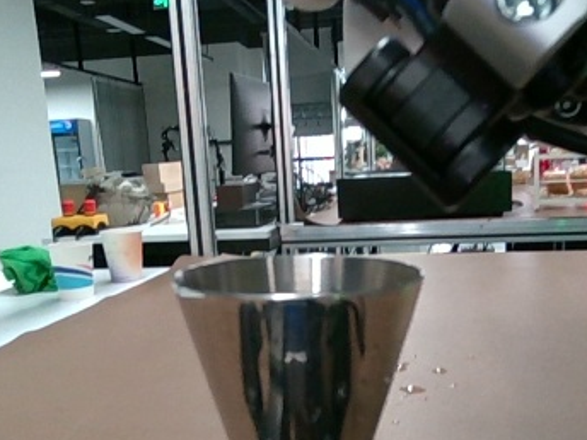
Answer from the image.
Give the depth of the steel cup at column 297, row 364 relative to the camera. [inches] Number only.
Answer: 4.2
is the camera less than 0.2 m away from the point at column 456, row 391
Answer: no
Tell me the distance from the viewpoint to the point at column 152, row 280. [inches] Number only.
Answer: 43.1
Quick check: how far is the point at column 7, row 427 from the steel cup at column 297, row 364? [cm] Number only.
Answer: 46.7
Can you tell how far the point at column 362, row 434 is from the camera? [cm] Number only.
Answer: 11.6
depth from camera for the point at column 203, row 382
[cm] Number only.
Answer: 56.9
